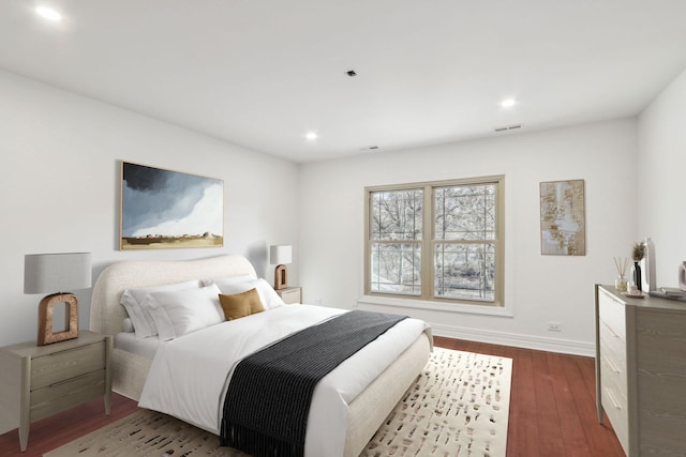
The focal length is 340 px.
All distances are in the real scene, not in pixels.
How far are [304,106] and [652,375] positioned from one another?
3.24 meters

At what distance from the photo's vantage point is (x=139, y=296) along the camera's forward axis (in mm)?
3018

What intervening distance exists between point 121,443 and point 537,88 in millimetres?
4196

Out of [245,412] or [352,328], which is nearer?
[245,412]

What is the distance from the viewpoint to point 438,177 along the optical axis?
187 inches

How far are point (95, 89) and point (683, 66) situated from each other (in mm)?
4777

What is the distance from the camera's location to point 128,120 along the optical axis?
3.38m

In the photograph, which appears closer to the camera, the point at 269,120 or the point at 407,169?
the point at 269,120

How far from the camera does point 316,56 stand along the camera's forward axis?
7.90ft

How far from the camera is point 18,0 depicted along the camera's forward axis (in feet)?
6.01

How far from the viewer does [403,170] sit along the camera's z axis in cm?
503

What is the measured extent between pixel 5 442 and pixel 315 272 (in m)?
3.96

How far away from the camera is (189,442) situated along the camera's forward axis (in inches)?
87.6

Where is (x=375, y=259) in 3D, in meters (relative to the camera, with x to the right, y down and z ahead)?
(0.52, 0.50, 5.35)

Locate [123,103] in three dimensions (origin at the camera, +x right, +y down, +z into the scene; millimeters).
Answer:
(-2107, -1206, 3227)

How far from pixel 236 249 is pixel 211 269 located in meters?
0.71

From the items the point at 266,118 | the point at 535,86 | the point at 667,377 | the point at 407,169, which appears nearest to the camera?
the point at 667,377

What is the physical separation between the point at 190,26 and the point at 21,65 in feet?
5.03

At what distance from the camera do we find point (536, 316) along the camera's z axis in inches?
162

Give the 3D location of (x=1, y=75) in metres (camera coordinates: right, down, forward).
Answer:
(-2.59, -1.16, 2.55)

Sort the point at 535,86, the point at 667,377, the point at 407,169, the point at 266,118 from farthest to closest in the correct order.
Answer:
the point at 407,169 → the point at 266,118 → the point at 535,86 → the point at 667,377

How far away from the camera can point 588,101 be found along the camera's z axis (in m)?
3.24

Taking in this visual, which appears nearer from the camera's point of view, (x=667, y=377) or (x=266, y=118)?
(x=667, y=377)
